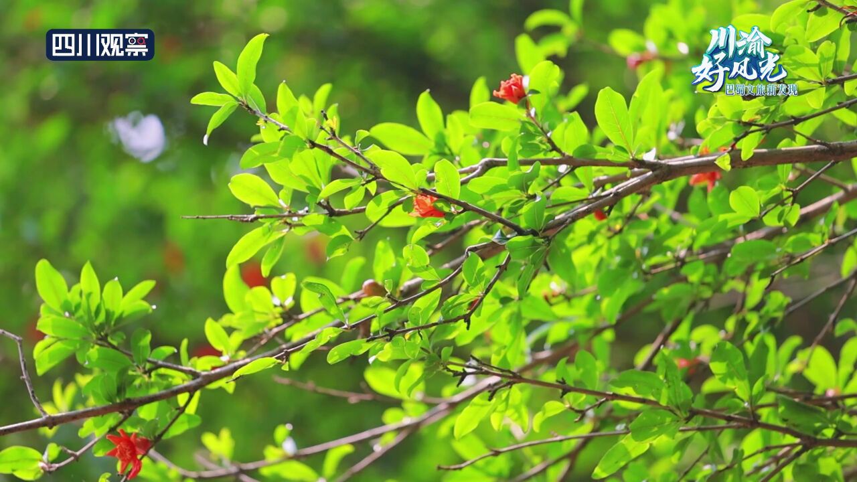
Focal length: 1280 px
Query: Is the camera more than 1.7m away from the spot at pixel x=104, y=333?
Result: No.
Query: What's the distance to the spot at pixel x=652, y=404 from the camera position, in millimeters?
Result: About 882mm.
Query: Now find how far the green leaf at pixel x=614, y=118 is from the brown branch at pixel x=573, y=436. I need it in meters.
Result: 0.233m
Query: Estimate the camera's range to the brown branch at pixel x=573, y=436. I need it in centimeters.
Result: Depth: 92.9cm.
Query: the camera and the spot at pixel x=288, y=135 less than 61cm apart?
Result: No.
